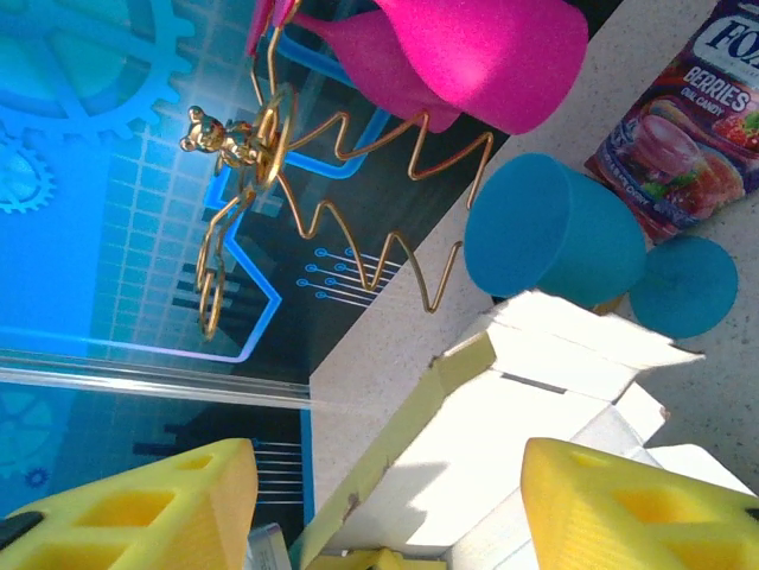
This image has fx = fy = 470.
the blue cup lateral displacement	right: 8.4 cm
